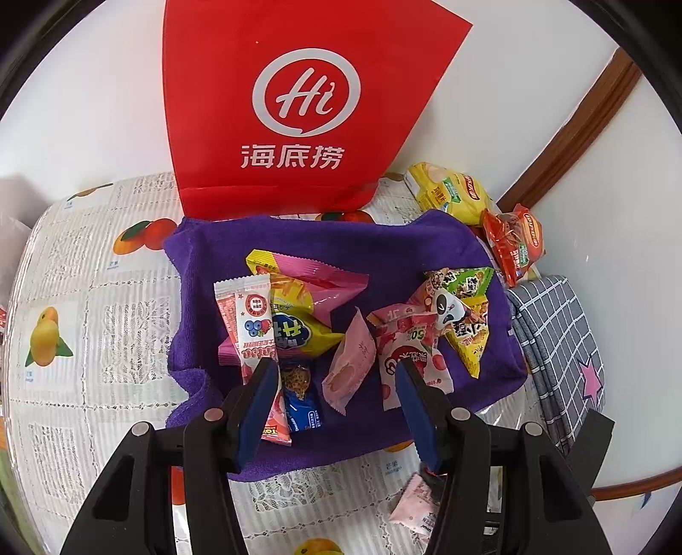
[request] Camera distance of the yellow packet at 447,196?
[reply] approximately 13.1 in
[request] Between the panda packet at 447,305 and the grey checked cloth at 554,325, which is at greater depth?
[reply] the grey checked cloth
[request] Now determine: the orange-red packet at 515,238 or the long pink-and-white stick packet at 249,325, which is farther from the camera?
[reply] the orange-red packet
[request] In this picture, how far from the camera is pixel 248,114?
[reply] approximately 6.3 in
